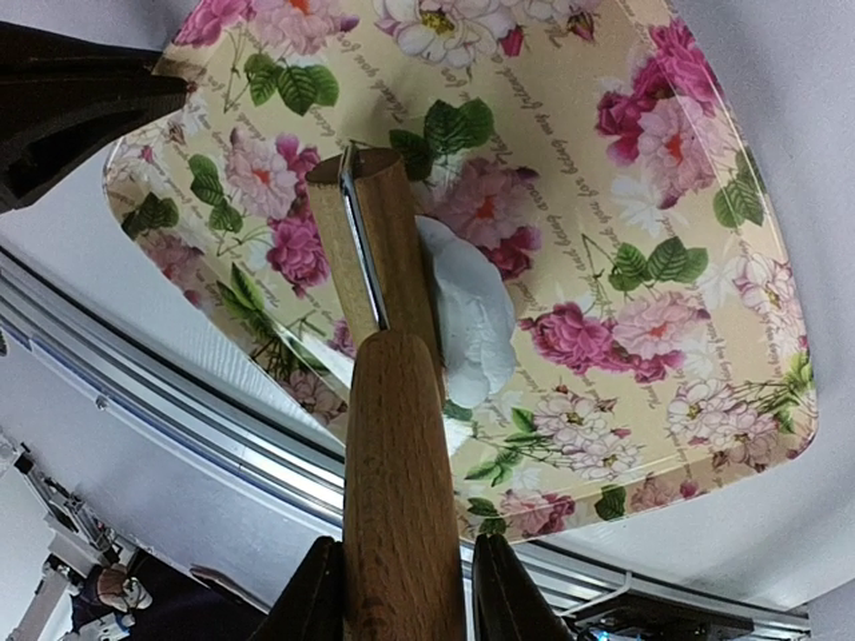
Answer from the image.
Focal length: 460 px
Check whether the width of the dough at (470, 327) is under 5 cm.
Yes.
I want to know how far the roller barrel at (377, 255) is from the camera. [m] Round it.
0.12 m.
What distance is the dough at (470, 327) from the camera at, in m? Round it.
0.14 m.
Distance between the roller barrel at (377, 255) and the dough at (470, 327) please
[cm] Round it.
4 cm.
